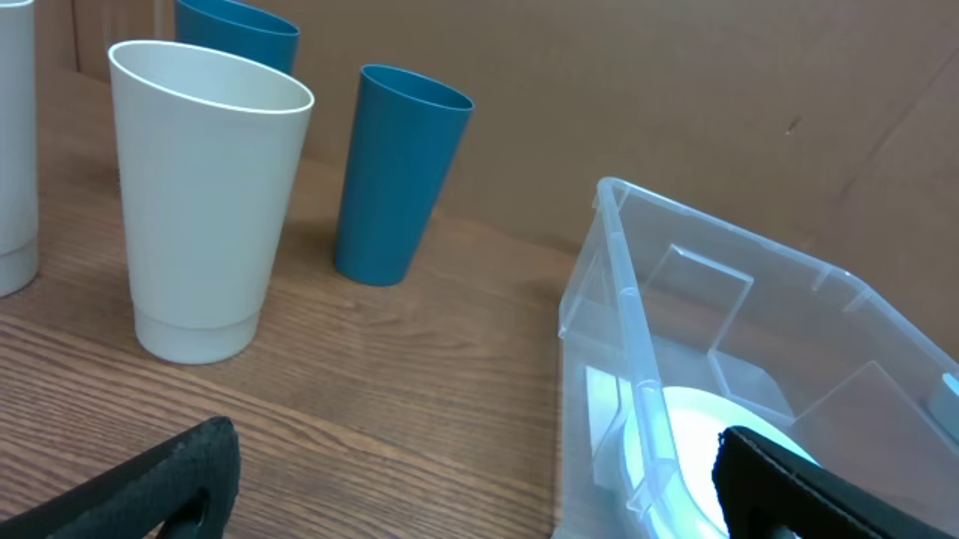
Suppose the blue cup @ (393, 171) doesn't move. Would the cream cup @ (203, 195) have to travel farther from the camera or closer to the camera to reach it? farther
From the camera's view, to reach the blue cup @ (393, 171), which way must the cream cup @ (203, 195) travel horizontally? right
